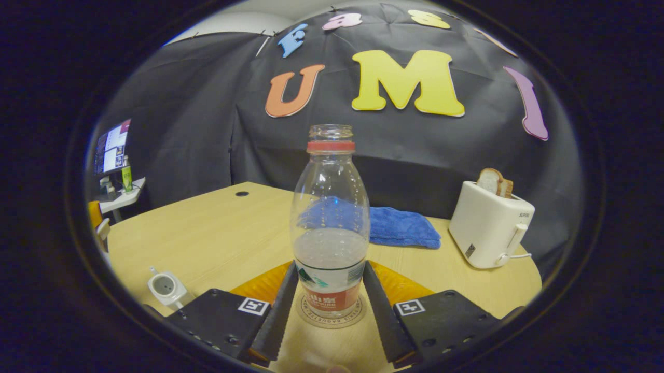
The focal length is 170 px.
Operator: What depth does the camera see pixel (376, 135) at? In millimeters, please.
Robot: 462 mm
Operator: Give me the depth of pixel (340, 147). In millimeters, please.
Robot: 95 mm
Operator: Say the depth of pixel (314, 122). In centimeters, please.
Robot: 57 cm
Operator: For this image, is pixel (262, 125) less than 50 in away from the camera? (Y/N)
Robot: Y
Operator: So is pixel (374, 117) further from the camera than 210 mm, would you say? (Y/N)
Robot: Y
